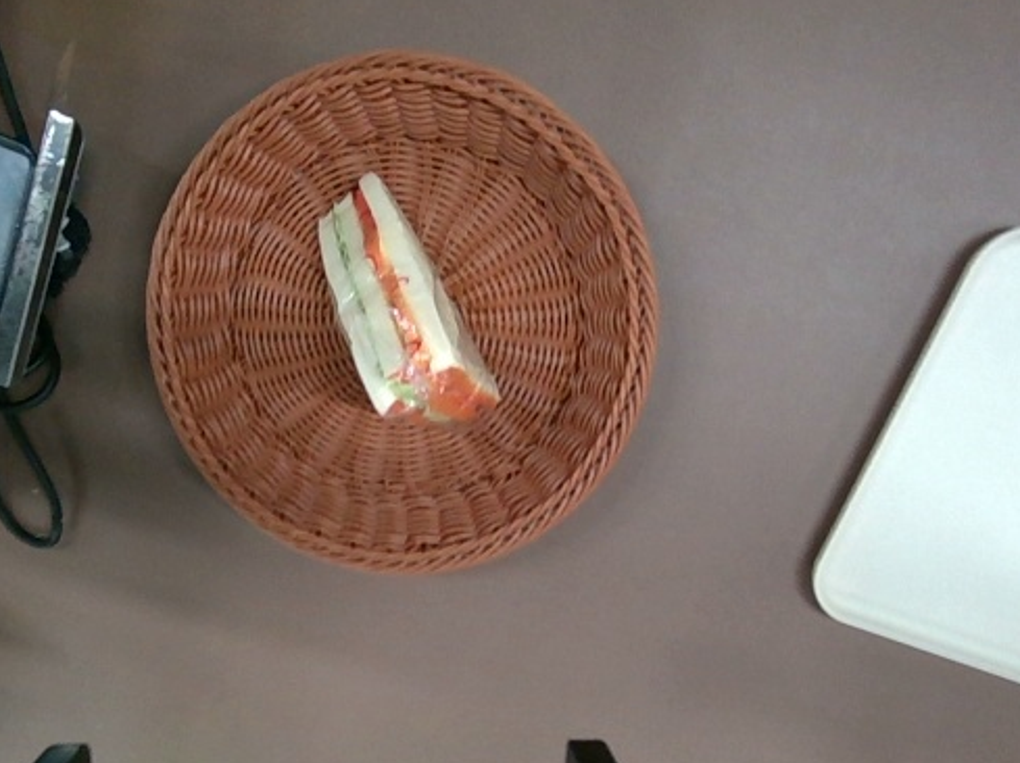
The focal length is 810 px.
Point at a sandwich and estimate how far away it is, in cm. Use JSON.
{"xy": [399, 307], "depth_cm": 41.1}
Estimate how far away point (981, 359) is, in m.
0.49
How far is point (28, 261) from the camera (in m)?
0.44
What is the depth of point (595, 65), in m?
0.47
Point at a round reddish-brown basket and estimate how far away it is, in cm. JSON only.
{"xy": [535, 390], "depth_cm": 50.7}
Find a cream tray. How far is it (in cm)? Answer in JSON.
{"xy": [993, 520], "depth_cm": 52.3}
